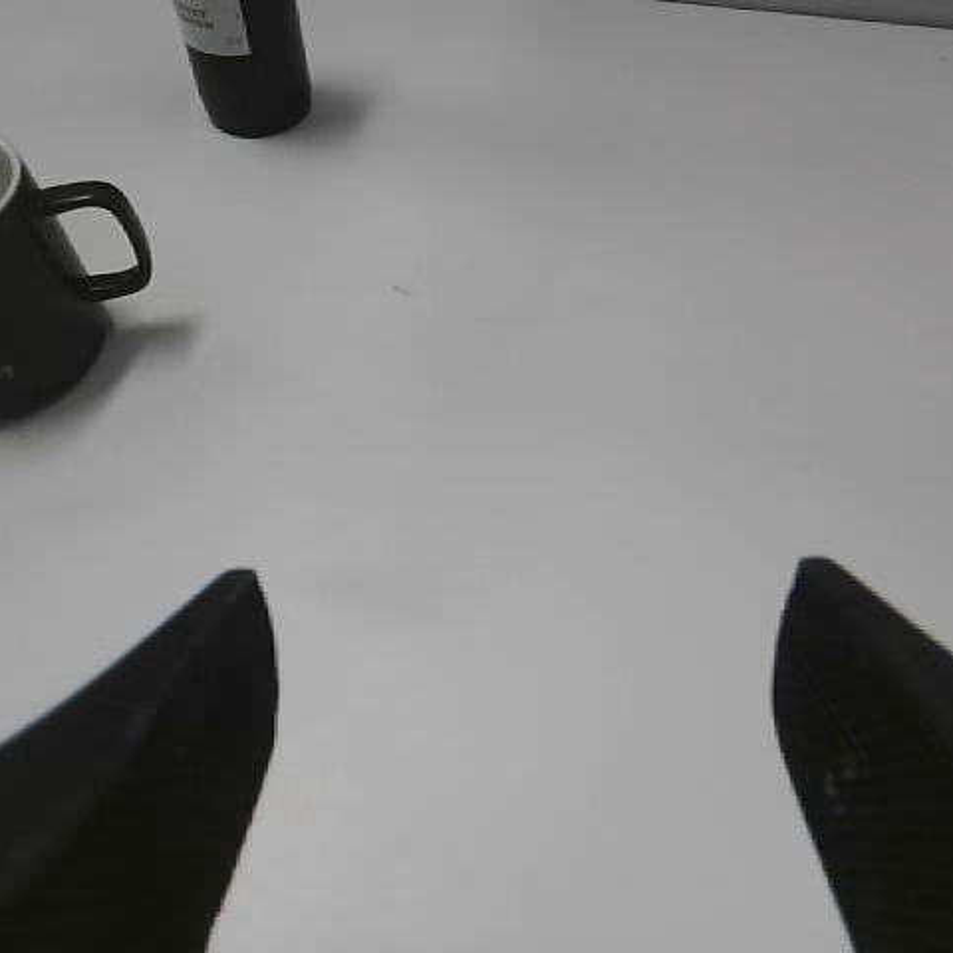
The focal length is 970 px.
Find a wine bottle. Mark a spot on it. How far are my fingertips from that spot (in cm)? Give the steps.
Where the fingertips would meet: pixel (533, 644), depth ≈ 12.1 cm
Wine bottle: pixel (243, 60), depth ≈ 48.9 cm
Forward = object depth - fingertip depth = 48.9 - 12.1 = 36.8 cm
Right of the fingertips ≈ -14.8 cm
Down from the fingertips ≈ -21.5 cm
Straight-line distance = √(forward² + right² + down²) = √(36.8² + (-14.8)² + (-21.5)²) = 45.1 cm
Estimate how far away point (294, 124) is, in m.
0.53
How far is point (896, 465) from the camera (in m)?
0.39
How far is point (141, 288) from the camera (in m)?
0.45
